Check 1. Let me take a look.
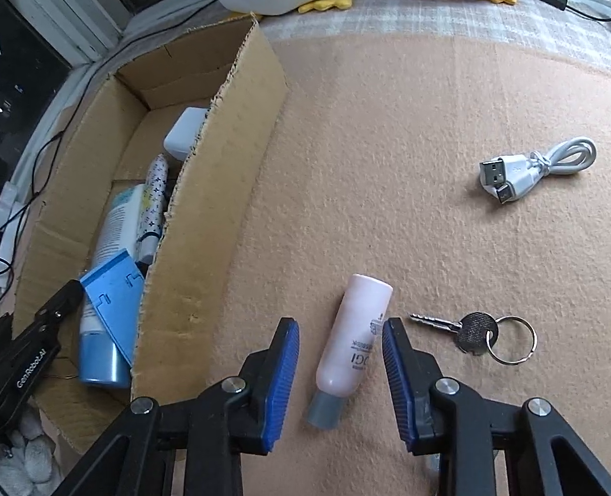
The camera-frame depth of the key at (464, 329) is 12.5 cm.
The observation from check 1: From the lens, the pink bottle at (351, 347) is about 12.4 cm away.
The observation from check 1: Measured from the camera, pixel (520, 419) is 5.7 cm away.
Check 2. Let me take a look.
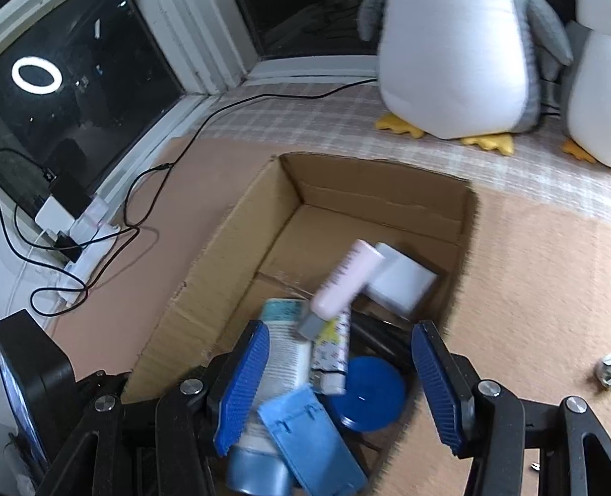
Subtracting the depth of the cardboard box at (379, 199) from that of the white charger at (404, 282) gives -4.6 cm.
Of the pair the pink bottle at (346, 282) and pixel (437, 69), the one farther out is pixel (437, 69).
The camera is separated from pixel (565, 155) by 23.1 cm.
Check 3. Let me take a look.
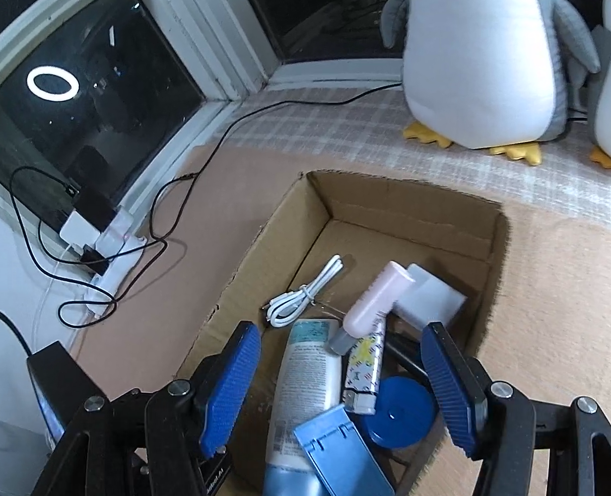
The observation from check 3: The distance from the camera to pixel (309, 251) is 28.0 cm.
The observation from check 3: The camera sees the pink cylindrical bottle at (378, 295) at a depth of 18.6 cm.
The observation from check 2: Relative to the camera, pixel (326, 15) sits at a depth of 37.1 cm.
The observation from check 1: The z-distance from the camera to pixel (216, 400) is 7.2 cm.
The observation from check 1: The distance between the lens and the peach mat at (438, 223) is 14.6 cm.
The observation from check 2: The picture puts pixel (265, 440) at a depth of 15.4 cm.
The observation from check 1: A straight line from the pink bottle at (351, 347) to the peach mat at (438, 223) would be 7.5 cm long.
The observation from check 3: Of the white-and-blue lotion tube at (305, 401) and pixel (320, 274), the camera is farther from pixel (320, 274).
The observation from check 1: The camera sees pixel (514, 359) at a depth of 11.5 cm.
